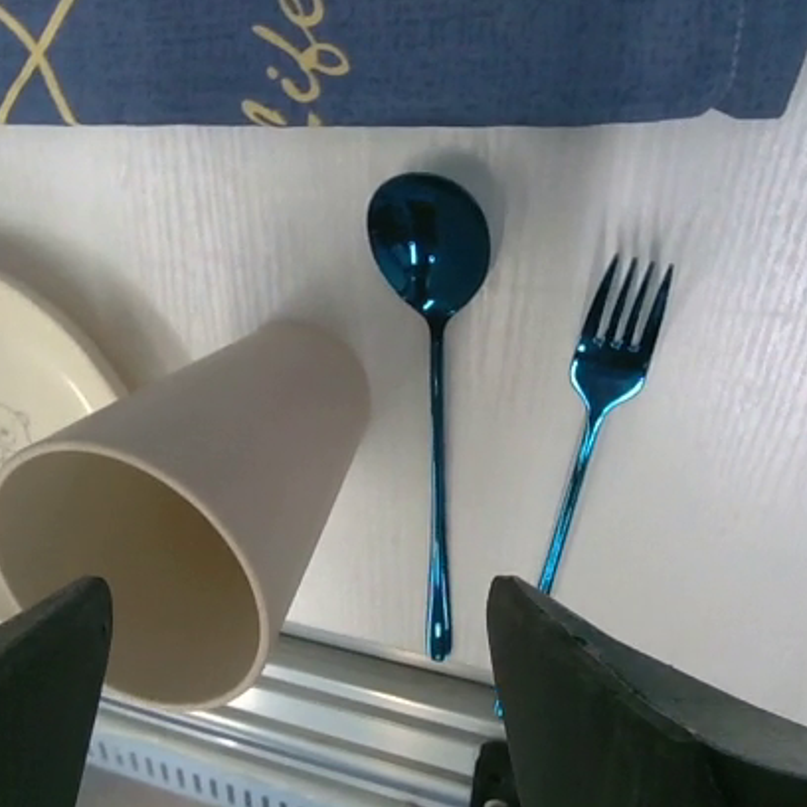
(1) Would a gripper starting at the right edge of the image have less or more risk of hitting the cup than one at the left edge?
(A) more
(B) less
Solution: (B)
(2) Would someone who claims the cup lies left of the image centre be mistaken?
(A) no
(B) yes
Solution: (A)
